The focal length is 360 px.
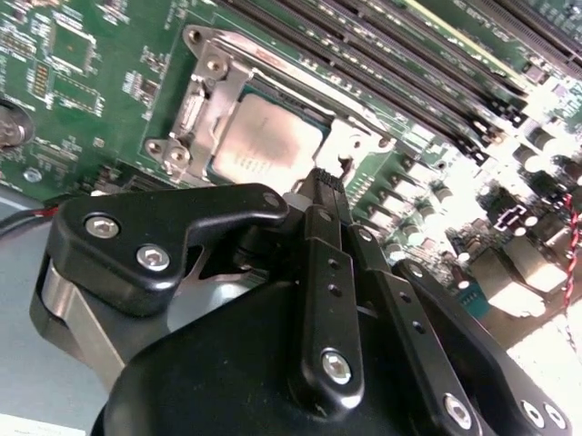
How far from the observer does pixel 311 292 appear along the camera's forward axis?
0.08 m

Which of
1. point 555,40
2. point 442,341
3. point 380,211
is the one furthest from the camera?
point 380,211

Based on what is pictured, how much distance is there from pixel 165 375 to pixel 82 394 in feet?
0.37

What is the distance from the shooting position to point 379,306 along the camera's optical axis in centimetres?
9.3

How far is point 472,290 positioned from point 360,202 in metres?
0.10

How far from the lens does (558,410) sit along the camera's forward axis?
84mm

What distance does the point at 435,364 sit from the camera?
0.243 ft

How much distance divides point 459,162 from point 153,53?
0.482 ft

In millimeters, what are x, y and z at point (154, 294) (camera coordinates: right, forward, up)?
(-26, 70, -15)

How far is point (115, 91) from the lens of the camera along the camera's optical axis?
159 millimetres

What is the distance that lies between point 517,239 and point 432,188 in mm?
59

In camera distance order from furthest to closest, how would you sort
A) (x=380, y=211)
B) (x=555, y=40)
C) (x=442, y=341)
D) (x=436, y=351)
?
1. (x=380, y=211)
2. (x=555, y=40)
3. (x=442, y=341)
4. (x=436, y=351)

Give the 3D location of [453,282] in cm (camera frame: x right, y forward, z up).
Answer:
(9.9, 21.6, -4.0)

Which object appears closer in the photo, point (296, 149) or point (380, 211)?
point (296, 149)

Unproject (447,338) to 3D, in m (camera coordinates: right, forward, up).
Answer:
(0.044, 0.101, -0.035)

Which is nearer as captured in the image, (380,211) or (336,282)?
(336,282)

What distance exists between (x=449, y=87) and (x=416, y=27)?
29mm

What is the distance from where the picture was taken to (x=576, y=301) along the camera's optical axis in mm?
172

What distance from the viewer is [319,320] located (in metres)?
0.07

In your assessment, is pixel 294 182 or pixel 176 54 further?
pixel 294 182

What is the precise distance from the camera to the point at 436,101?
0.15 metres

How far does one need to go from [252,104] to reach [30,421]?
14.4cm

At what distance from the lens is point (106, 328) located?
0.07m
